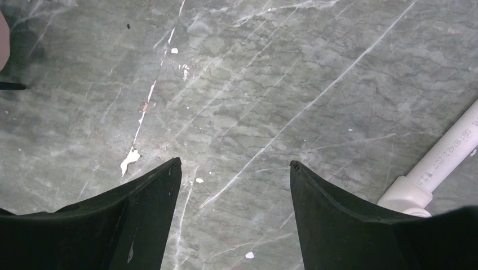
Query: what sideways move puts the gripper in line with the white pipe at (407, 197)?
Result: I'd say 0.162 meters to the right.
Query: How far in front of the end effector tip, along its axis, is the white pipe at (407, 197)?
Result: About 0.022 meters.
